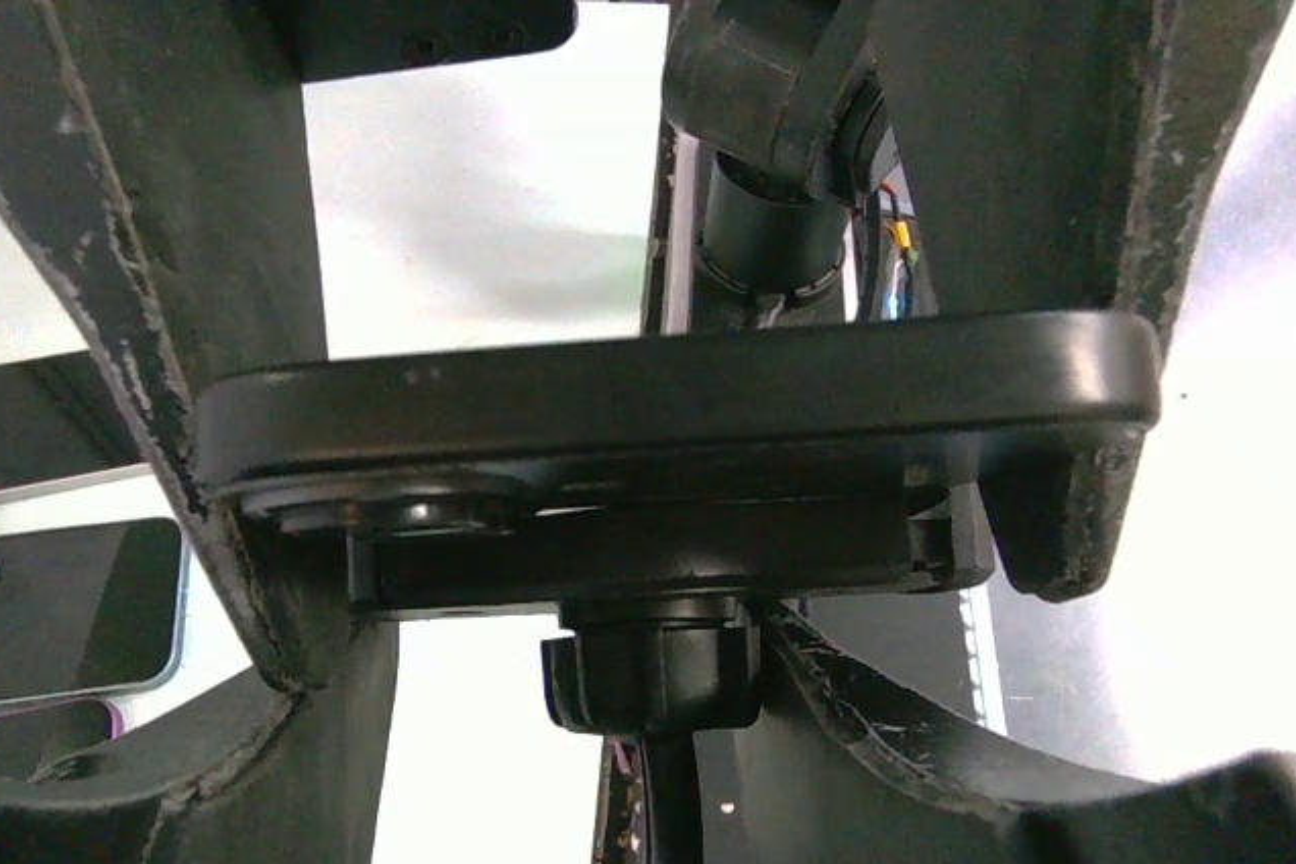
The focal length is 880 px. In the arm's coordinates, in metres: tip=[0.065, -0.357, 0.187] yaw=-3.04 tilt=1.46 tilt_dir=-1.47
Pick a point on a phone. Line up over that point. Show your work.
Phone: at (33, 616)
Going straight down, the gripper lands at: (589, 825)
Offset right in the image: about -0.212 m
Offset up in the image: about 0.075 m
Image right, in the arm's axes = (cos(yaw), sin(yaw)) = (cos(-3.04), sin(-3.04)) = (-0.995, -0.101)
Image up, in the arm's axes = (-sin(yaw), cos(yaw)) = (0.101, -0.995)
Move = offset right * image right + offset up * image up = -0.212 * (-0.995, -0.101) + 0.075 * (0.101, -0.995) = (0.219, -0.053) m
New position = tip + move = (0.065, -0.357) + (0.219, -0.053) = (0.284, -0.410) m
Length of the move = sqrt(0.219^2 + (-0.053)^2) = 0.225 m
Lined up to begin with (within 0.02 m)? 0.225 >= 0.02, so no
